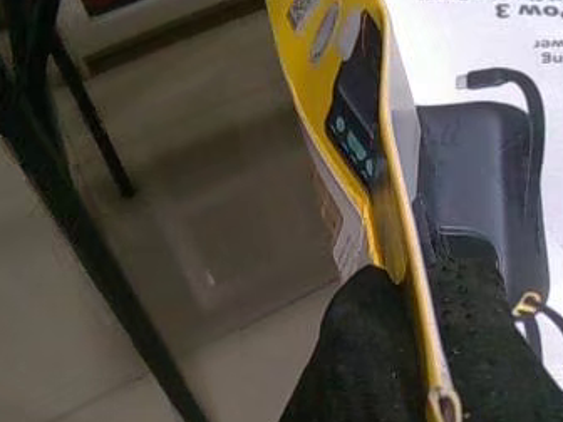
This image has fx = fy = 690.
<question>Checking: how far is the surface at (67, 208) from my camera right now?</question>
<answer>57.7 cm</answer>
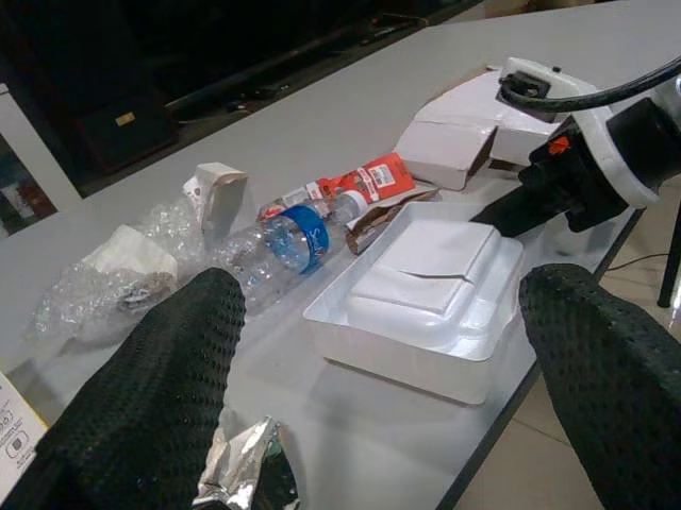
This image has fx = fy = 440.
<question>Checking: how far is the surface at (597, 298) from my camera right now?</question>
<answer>7.6 cm</answer>
